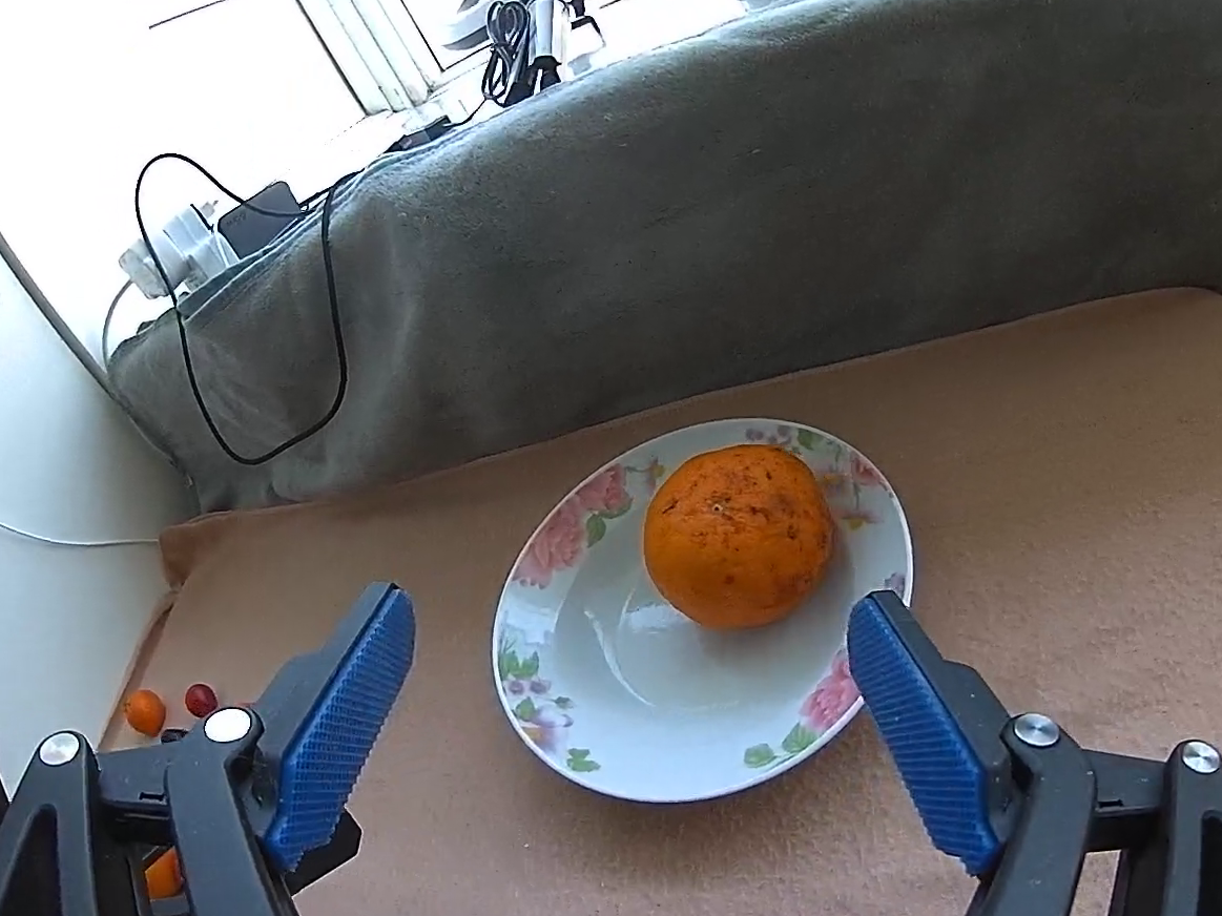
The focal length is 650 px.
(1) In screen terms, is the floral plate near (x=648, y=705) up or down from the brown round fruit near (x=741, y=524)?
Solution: down
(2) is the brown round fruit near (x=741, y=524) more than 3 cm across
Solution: Yes.
